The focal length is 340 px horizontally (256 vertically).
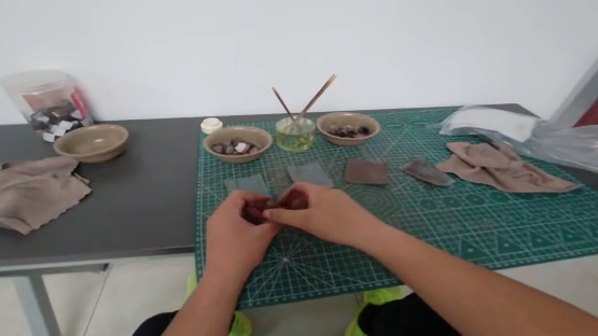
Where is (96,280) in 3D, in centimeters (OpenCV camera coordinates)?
(-68.8, 50.5, 115.2)

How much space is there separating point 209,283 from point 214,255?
1.41 inches

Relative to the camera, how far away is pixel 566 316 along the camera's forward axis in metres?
0.284

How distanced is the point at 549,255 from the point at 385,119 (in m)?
0.407

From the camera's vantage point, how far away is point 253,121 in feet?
2.274

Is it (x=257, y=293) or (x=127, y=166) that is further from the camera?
(x=127, y=166)

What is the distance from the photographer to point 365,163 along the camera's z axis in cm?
57.2

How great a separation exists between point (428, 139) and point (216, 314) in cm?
51.2

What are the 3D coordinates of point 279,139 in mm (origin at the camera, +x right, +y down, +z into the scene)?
(-35, -70, 607)

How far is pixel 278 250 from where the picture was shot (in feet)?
1.414

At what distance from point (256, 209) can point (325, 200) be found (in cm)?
10.0

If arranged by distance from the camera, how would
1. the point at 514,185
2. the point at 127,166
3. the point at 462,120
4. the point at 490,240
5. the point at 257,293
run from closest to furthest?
the point at 257,293
the point at 490,240
the point at 514,185
the point at 127,166
the point at 462,120

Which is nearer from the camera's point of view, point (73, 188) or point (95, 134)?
point (73, 188)

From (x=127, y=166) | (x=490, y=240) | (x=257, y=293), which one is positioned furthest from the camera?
(x=127, y=166)

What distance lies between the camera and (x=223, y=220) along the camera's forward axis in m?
0.378

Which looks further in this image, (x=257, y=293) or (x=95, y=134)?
(x=95, y=134)

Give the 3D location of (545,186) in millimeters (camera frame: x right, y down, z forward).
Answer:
(376, 35, 534)

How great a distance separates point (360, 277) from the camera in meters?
0.414

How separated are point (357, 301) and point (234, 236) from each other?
33.92 inches

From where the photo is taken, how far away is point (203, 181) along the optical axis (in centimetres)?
52.4

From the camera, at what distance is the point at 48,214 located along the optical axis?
0.457m

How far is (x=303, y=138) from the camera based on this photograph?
1.927ft

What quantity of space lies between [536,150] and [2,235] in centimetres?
84.1
